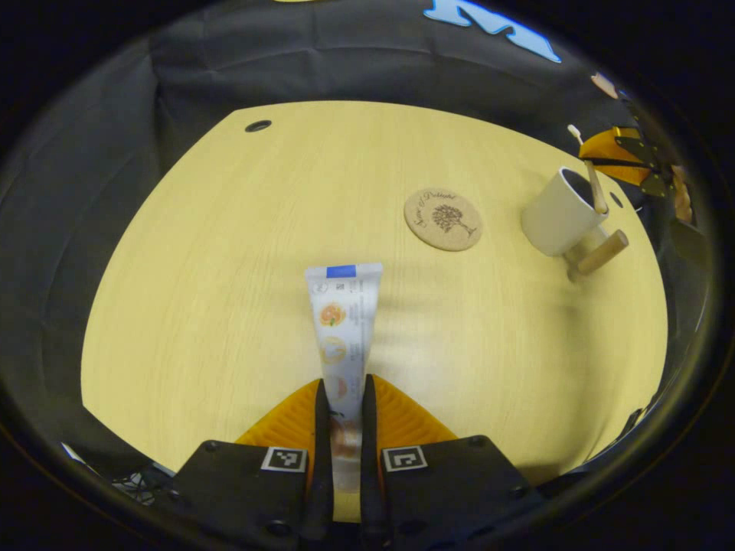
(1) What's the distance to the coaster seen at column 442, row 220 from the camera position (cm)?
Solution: I'd estimate 29.3 centimeters.
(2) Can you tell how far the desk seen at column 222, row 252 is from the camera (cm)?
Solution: 25.8 centimeters.
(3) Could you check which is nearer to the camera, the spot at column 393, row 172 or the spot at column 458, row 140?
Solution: Looks like the spot at column 393, row 172.
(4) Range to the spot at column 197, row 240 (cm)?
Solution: Its depth is about 26.4 centimeters.
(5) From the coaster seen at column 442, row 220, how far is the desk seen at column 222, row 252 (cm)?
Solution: 27.7 centimeters
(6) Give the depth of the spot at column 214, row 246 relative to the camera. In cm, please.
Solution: About 26.2 centimeters from the camera.
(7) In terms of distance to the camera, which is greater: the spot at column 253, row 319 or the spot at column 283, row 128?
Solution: The spot at column 283, row 128, I'd say.
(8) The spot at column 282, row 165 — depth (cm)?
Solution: 33.5 centimeters.
